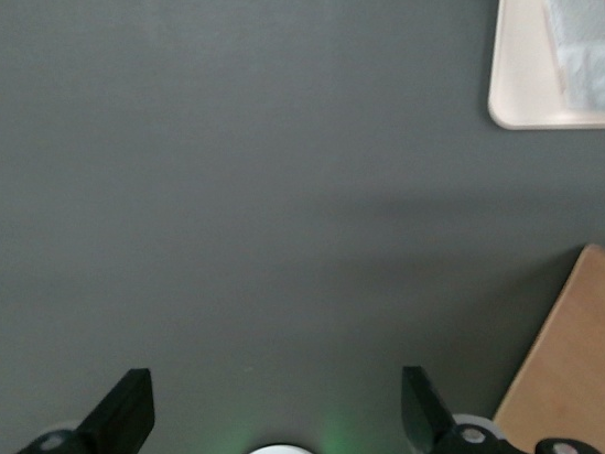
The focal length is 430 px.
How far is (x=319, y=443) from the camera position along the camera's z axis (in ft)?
2.27

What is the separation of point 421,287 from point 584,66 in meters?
0.33

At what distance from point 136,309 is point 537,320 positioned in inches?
22.87

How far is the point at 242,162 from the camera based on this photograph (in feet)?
1.79

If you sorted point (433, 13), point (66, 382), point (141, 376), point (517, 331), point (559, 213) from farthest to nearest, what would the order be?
point (66, 382)
point (517, 331)
point (559, 213)
point (433, 13)
point (141, 376)

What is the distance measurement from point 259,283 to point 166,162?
0.20 m

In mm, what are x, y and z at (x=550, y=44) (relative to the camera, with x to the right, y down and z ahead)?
(284, -209, 487)

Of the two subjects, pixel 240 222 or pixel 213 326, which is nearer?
pixel 240 222

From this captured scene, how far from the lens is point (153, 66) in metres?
0.51

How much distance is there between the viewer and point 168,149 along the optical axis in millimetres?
545

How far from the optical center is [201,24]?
0.50 meters

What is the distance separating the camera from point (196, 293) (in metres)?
0.61

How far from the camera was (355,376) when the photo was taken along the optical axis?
0.65 metres

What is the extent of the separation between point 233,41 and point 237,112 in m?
0.08

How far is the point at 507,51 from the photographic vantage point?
49.1 cm

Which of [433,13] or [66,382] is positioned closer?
[433,13]

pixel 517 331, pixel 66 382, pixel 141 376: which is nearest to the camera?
pixel 141 376

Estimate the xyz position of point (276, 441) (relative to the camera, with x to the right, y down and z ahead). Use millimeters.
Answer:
(-44, 352, 695)

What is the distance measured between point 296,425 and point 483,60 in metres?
0.59

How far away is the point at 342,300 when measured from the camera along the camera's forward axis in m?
0.61

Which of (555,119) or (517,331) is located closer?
(555,119)

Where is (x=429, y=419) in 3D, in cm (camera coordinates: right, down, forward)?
(3.3, 5.1, 11.1)

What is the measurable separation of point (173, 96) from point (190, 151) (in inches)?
2.70
